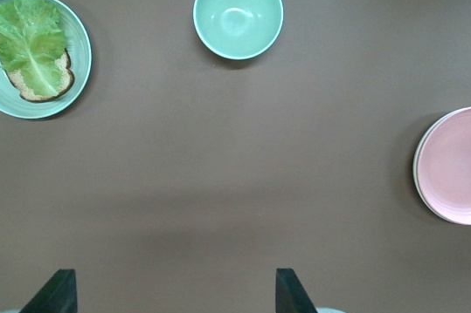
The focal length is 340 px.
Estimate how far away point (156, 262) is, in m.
0.585
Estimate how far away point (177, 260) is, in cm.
58.5
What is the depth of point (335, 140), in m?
0.572
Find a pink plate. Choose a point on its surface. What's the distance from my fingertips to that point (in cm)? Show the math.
Where the fingertips would meet: pixel (177, 276), depth ≈ 16.4 cm
Pink plate: pixel (445, 155), depth ≈ 56.4 cm
Forward = object depth - fingertip depth = 56.4 - 16.4 = 40.0 cm
Right of the fingertips ≈ 42.5 cm
Down from the fingertips ≈ -5.0 cm
Straight-line distance = sqrt(forward^2 + right^2 + down^2) = sqrt(40.0^2 + 42.5^2 + (-5.0)^2) = 58.6 cm
